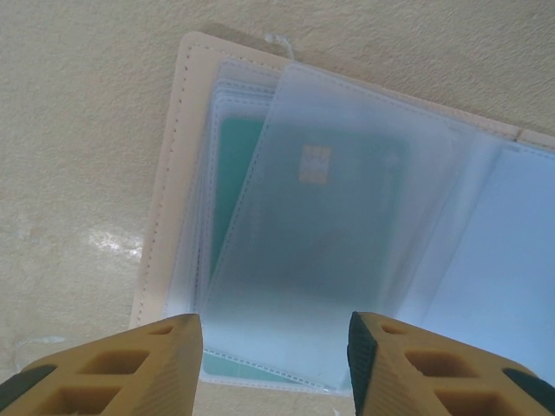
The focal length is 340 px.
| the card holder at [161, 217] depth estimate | 11 centimeters |
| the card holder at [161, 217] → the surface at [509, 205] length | 11 centimeters |
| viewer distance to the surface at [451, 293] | 11 centimeters |
